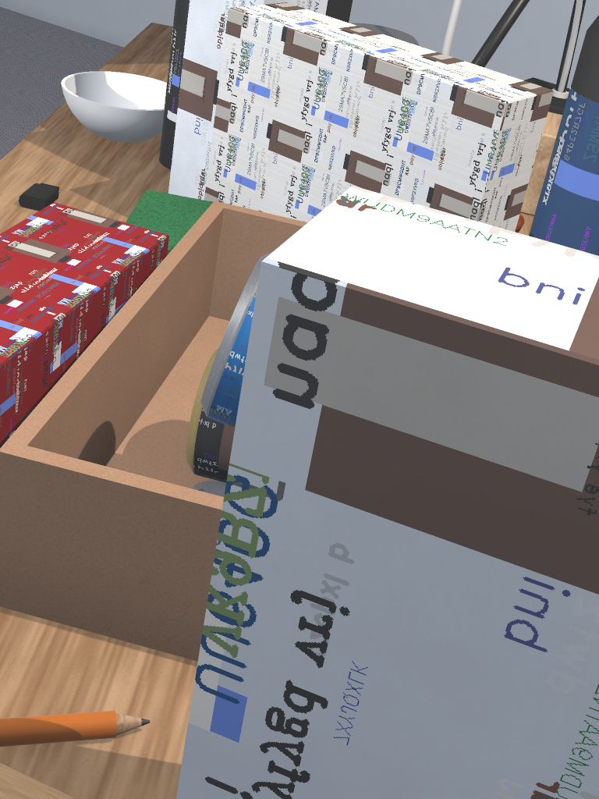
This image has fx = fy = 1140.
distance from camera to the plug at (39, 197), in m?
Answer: 0.817
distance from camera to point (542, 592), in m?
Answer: 0.258
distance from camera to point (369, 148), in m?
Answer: 0.705
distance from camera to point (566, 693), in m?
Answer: 0.268
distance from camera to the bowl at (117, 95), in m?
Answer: 1.023
